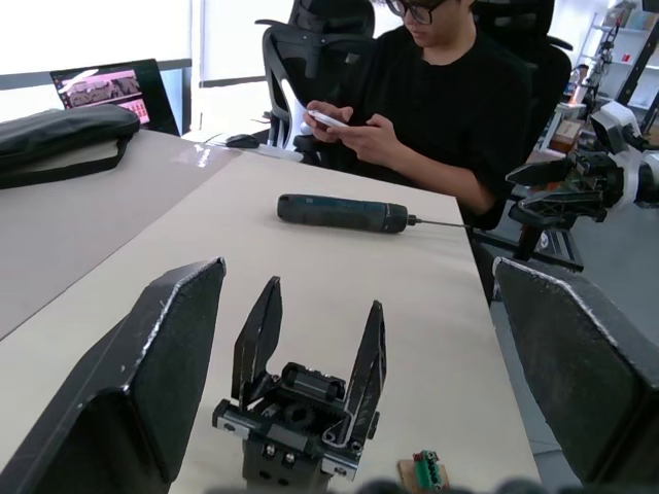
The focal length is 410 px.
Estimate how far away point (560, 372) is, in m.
0.075
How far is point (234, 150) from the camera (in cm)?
74.9
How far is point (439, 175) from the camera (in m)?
0.852
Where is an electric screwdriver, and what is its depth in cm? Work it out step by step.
Location: (296, 208)
Endpoints: (369, 231), (372, 202)
Size in the image = √((372 − 369)² + (231 − 202)²) = 29 px
Physical size ≈ 3.7 cm
Depth = focal length × physical size ÷ size in the image = 410 × 3.7 ÷ 29 = 52.3 cm
